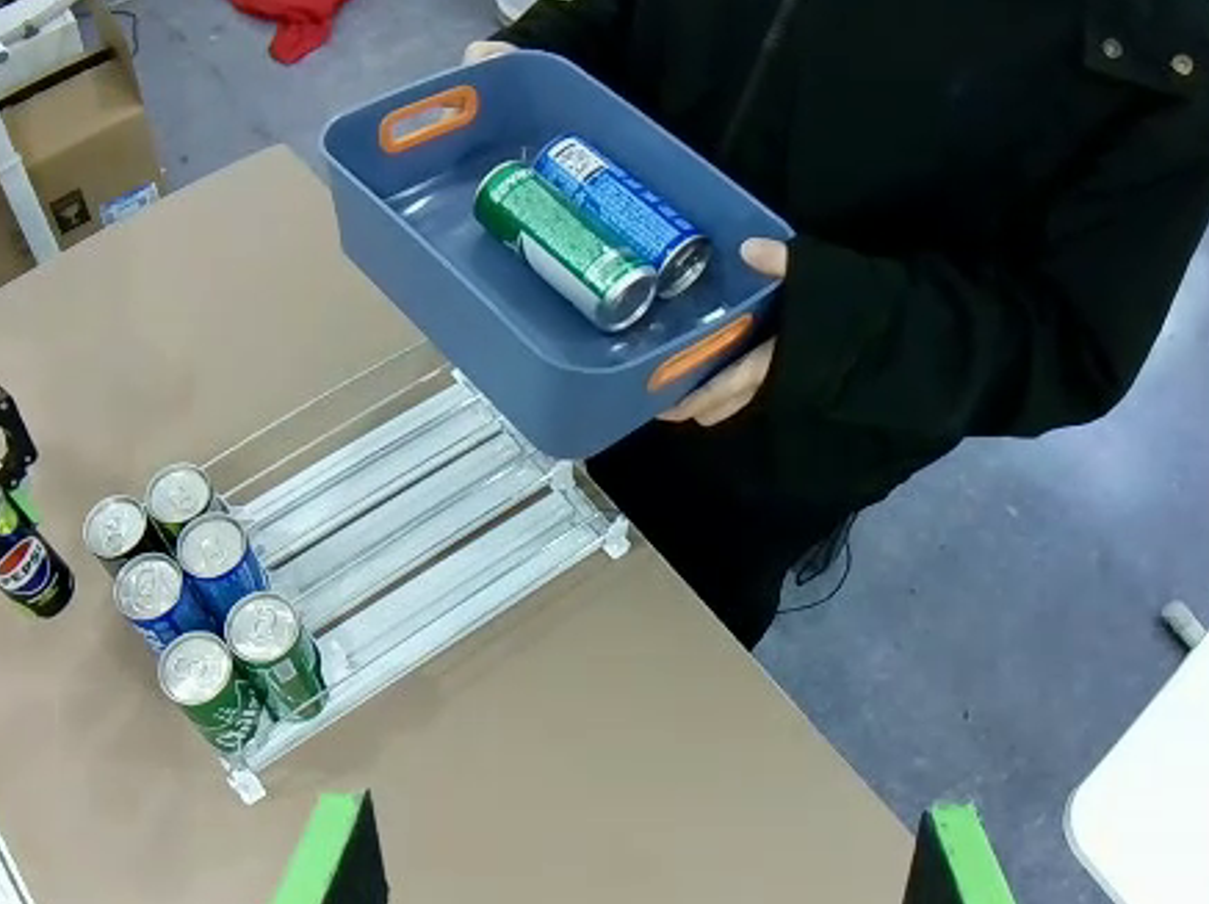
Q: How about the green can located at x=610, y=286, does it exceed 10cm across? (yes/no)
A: no
